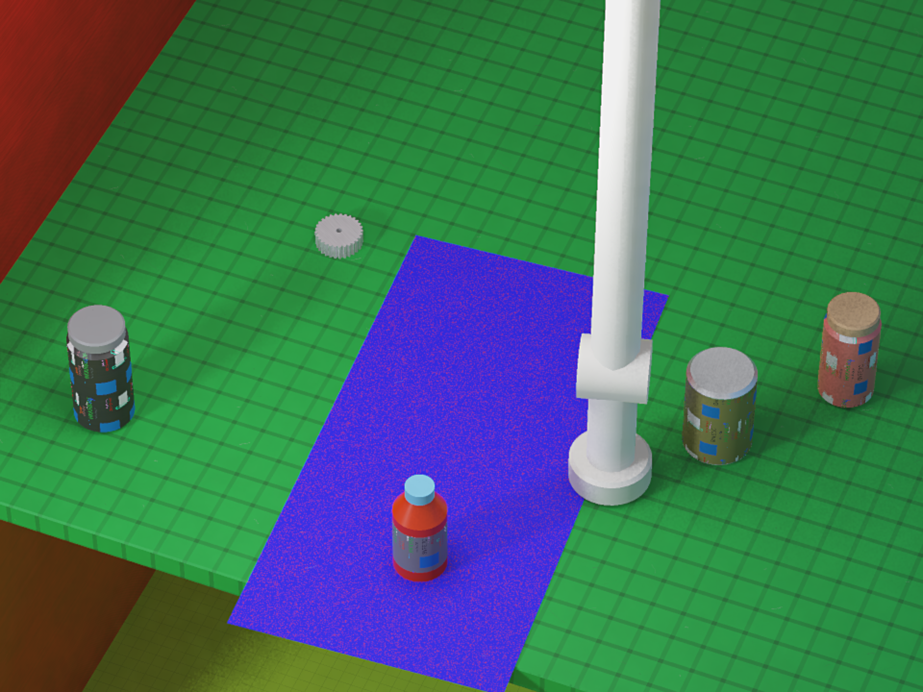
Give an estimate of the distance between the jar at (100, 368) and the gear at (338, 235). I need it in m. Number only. 0.38
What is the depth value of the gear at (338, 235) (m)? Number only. 4.24
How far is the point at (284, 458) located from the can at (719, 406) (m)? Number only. 0.46
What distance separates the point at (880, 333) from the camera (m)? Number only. 4.02
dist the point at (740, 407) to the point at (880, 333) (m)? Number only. 0.18
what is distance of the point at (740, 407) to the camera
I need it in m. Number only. 3.96
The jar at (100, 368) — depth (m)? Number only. 3.98
